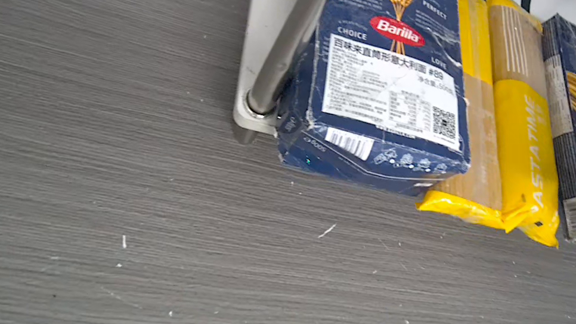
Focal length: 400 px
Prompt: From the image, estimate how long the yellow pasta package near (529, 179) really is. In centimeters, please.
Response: 26.6 centimeters

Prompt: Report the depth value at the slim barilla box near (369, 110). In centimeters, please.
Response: 30.0 centimeters

